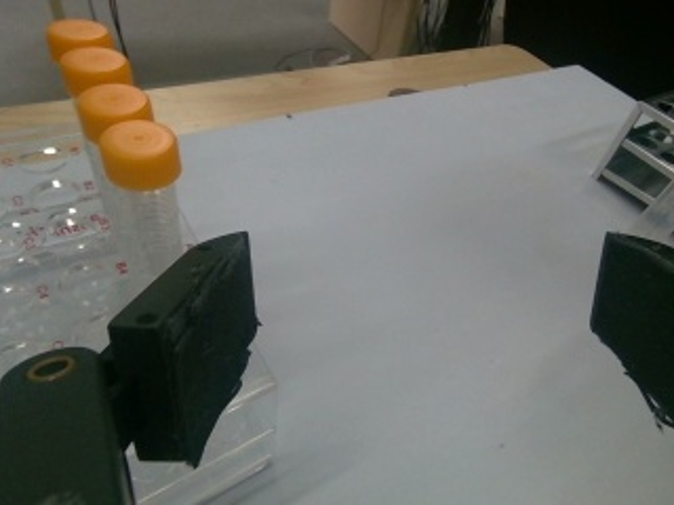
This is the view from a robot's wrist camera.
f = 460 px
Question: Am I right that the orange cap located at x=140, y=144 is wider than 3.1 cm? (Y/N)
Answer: N

